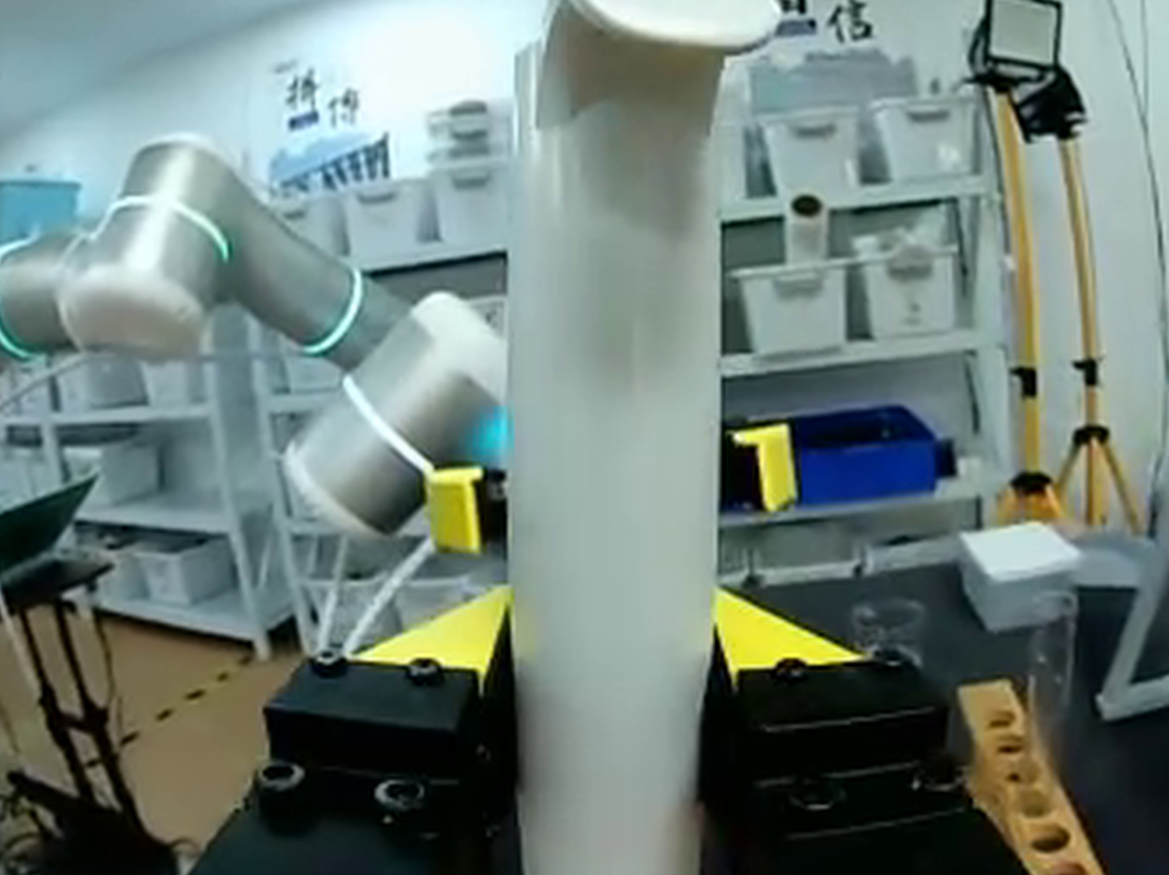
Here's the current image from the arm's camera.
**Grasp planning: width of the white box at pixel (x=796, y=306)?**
Approximately 26 centimeters

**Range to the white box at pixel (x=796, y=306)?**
Approximately 188 centimeters

